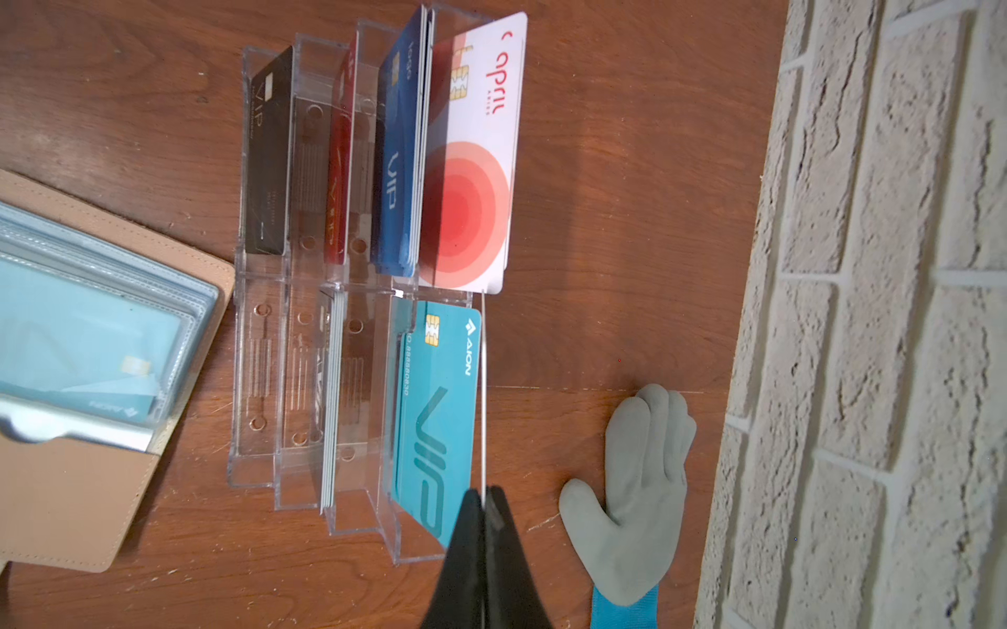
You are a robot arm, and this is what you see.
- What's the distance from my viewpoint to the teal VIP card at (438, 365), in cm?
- 15 cm.
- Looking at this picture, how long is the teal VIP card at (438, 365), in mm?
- 90 mm.
